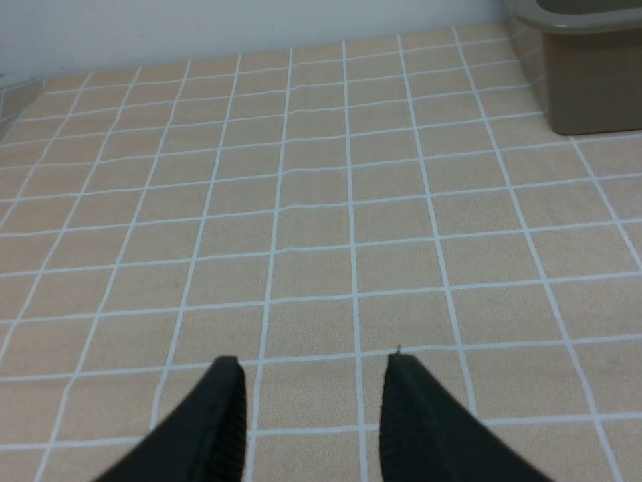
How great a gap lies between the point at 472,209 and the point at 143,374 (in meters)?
0.208

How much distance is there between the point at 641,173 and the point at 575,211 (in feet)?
0.177

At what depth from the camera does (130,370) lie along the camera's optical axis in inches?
11.91

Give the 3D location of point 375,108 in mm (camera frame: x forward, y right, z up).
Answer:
(461, 41, 101)

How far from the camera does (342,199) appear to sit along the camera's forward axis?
1.264ft

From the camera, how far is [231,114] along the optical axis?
1.578 feet

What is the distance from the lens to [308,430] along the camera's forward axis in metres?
0.267

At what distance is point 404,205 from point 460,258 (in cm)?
5.5

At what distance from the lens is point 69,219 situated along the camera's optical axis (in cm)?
40.3

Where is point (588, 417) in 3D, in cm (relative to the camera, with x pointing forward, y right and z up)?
(25.8, 11.2, -7.4)

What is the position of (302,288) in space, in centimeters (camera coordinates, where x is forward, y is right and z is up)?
(33.2, -1.0, -2.6)

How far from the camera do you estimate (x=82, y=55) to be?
56.7cm

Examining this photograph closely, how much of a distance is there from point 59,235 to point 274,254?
5.87 inches

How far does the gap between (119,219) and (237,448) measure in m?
0.340

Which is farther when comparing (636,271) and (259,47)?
(259,47)

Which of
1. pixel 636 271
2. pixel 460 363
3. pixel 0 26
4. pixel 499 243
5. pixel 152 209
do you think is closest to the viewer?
pixel 460 363

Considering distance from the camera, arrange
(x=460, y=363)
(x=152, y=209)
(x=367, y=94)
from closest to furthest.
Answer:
(x=460, y=363), (x=152, y=209), (x=367, y=94)

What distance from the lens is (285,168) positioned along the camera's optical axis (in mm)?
418

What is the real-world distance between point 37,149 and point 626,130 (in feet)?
1.408

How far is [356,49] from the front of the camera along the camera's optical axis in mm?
538

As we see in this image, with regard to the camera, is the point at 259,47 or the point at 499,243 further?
the point at 259,47

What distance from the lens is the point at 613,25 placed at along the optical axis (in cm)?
32.2

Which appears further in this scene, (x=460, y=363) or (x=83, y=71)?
(x=83, y=71)
